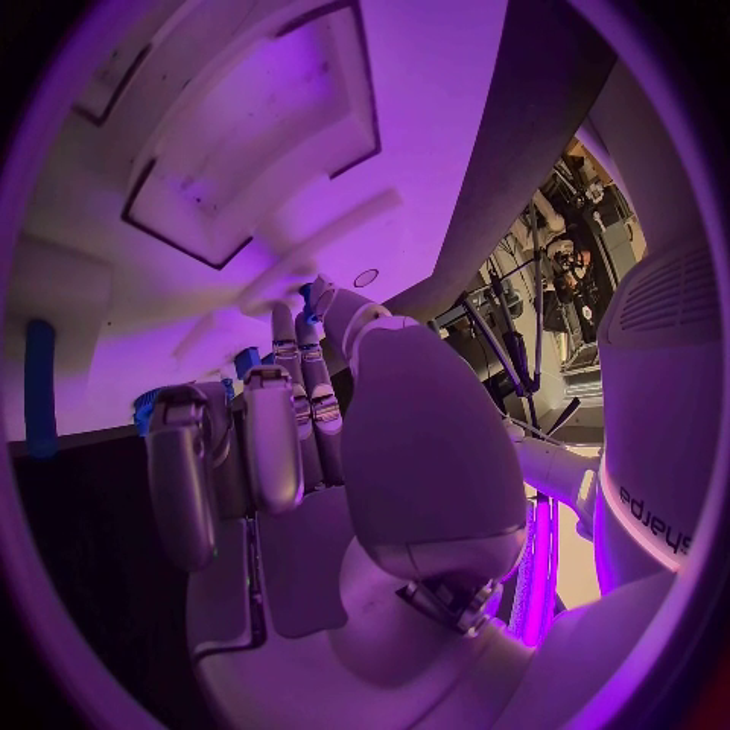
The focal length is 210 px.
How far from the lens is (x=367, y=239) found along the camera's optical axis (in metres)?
0.118

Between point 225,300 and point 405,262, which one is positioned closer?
point 225,300

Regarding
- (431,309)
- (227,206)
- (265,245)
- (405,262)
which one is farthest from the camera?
(431,309)

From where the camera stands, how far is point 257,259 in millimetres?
92

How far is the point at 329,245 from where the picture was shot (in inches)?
4.20

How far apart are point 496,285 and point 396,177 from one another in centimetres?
68.2

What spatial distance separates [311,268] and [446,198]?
102 millimetres

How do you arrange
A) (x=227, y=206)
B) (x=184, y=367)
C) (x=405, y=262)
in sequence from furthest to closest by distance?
(x=405, y=262)
(x=184, y=367)
(x=227, y=206)

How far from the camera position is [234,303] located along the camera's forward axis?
0.363 feet

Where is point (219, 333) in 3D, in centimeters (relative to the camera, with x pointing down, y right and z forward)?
(-1.7, -9.9, 12.5)

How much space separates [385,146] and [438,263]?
0.603 feet

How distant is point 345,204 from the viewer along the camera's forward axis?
0.090m

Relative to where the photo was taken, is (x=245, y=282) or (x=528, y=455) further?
(x=528, y=455)

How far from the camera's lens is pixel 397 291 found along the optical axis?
0.794 feet

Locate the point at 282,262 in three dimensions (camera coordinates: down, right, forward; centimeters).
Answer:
(-4.5, -4.2, 10.3)

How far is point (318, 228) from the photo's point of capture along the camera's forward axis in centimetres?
9.5

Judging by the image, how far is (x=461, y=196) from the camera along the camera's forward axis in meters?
0.124

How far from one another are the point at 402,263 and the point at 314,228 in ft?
0.355

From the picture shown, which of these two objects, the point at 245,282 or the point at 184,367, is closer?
the point at 245,282

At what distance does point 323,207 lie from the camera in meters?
0.086

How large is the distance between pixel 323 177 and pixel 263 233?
0.041m

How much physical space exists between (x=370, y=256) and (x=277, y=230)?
0.233 ft

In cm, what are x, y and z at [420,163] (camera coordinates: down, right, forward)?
(-8.3, 3.2, 8.4)
